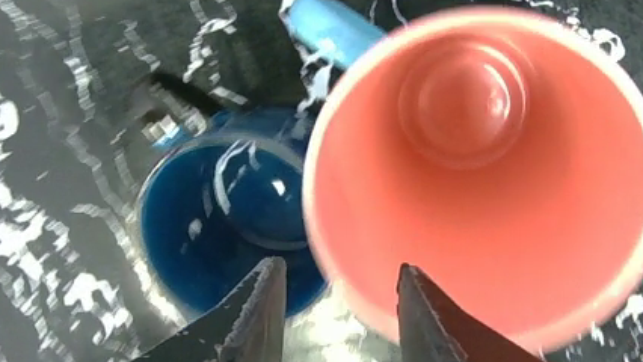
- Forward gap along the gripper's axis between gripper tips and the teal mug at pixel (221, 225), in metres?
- 0.110 m
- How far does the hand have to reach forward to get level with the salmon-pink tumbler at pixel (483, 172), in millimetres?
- 89 mm
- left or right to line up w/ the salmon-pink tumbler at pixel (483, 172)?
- right
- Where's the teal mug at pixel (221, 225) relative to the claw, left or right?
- left
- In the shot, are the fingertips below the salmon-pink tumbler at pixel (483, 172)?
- yes
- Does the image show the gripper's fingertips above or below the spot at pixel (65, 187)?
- below
